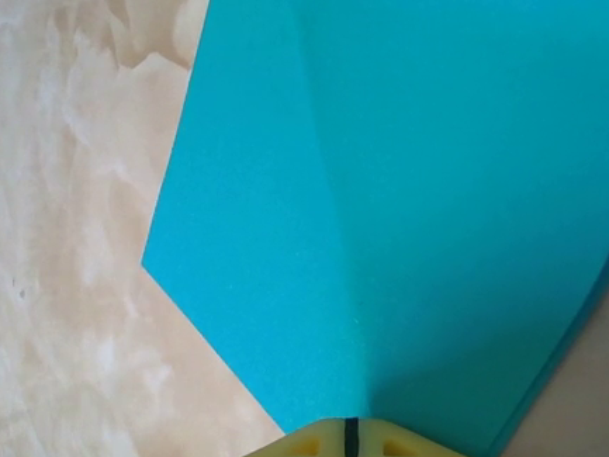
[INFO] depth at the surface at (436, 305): 0.08 m
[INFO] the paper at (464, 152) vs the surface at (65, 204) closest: the paper at (464, 152)
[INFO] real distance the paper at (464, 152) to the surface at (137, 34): 0.10 m
